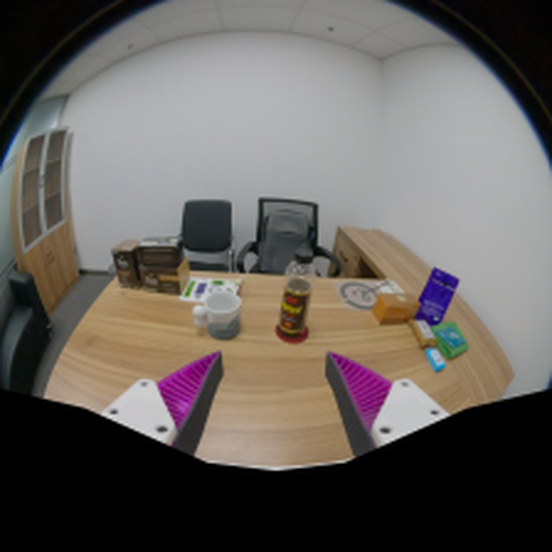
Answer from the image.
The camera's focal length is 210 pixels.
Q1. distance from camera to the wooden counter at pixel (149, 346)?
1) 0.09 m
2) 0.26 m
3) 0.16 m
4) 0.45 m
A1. 4

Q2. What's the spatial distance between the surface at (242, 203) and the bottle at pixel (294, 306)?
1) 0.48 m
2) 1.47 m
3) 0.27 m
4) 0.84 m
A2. 2

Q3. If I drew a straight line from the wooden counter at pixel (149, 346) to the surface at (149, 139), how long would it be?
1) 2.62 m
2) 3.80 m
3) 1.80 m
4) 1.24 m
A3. 3

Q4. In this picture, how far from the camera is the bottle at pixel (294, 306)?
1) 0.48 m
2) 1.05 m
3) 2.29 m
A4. 1

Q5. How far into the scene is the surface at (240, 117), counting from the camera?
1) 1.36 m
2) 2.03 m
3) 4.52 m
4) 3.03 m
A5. 1

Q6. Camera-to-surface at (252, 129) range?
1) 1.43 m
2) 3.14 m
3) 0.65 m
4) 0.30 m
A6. 1

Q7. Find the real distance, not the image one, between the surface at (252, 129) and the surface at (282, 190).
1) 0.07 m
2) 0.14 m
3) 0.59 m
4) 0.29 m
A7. 3

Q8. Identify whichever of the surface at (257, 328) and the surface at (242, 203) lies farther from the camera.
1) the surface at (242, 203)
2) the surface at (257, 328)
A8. 1

